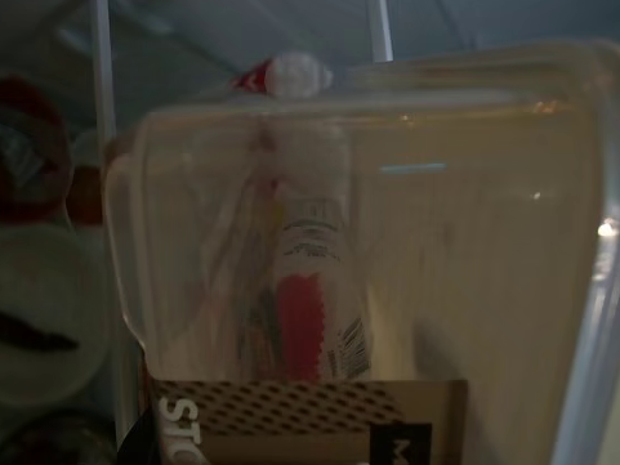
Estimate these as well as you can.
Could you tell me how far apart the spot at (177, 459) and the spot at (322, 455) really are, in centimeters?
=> 1.7 centimeters
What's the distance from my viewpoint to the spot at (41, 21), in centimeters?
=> 32.9 centimeters
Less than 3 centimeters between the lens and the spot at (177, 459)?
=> No
